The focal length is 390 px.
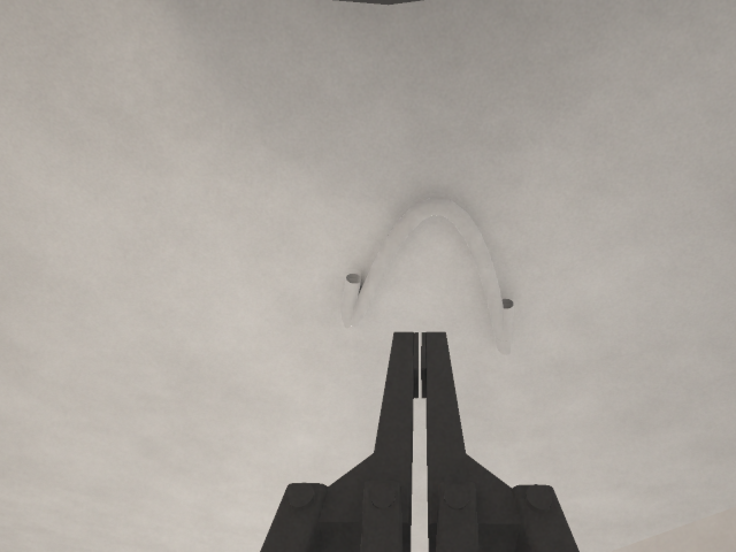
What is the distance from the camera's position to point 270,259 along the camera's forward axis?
0.140 m

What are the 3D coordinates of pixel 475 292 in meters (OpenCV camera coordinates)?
(0.040, 0.006, 0.138)

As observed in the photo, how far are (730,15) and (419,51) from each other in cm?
7.0

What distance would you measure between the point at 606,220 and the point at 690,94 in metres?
0.038

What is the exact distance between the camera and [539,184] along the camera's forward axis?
0.108m

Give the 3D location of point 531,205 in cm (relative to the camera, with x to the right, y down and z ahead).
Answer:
(5.0, -2.1, 11.3)

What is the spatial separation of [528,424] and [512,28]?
0.176 m

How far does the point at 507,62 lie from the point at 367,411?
0.537 feet

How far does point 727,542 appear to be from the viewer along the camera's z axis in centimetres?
40.5

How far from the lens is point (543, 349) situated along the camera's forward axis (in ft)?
0.502

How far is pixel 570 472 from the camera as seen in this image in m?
0.218

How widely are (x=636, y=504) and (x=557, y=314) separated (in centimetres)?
20.0

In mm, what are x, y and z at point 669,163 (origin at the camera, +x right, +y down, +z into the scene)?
(84, -31, 99)

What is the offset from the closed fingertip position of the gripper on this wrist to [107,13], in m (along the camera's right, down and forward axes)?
(-0.076, -0.082, -0.019)

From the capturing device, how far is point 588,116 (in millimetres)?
95

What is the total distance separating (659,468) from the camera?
0.206m

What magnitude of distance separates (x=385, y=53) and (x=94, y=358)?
0.183 m

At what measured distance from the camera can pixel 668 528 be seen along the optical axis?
259 millimetres

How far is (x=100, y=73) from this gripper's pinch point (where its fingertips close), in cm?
11.1

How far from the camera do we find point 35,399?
8.73 inches
